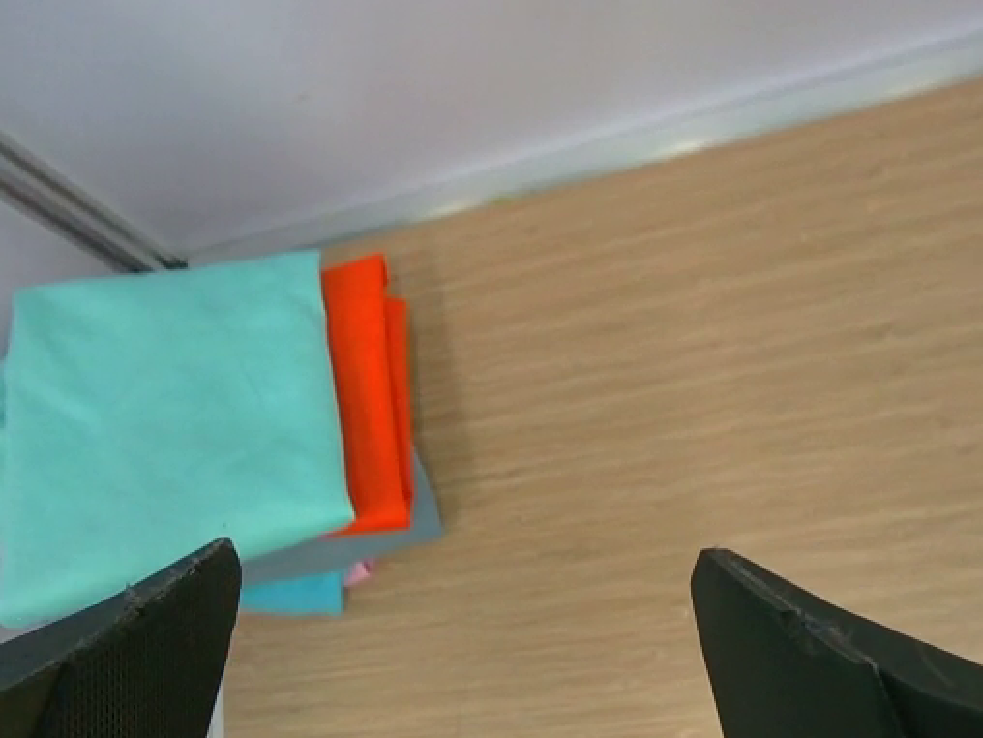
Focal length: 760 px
The distance from the fingertips to the cloth near (x=364, y=334) is 35.9 cm.
The off-center distance of the mint-green fabric near (x=163, y=398) from the gripper centerline is 19.5 cm to the left.
The remaining forward travel before the fingers are even with the mint-green fabric near (x=163, y=398) is 25.1 cm.
